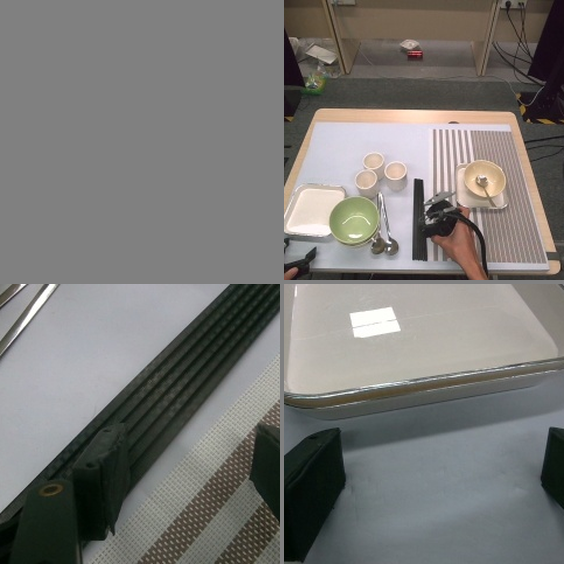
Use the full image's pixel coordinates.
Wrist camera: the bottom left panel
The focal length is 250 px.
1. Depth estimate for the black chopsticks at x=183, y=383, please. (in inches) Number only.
5
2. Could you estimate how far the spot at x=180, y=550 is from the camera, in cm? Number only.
10
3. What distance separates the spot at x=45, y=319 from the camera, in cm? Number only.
15
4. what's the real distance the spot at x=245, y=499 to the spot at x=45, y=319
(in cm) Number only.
14
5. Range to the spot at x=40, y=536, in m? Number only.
0.05
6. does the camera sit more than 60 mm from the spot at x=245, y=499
yes
